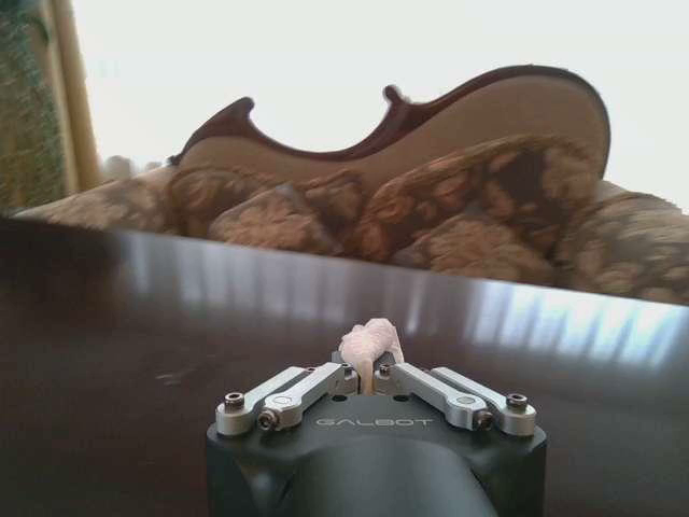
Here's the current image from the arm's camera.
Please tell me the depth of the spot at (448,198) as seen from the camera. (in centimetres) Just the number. 134
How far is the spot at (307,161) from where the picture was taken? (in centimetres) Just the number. 160
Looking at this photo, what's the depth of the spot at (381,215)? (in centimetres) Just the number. 138
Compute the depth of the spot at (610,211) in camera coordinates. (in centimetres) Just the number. 118
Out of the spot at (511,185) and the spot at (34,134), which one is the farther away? spot at (34,134)
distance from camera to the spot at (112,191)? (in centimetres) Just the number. 137
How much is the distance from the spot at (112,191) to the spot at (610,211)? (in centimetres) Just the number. 152
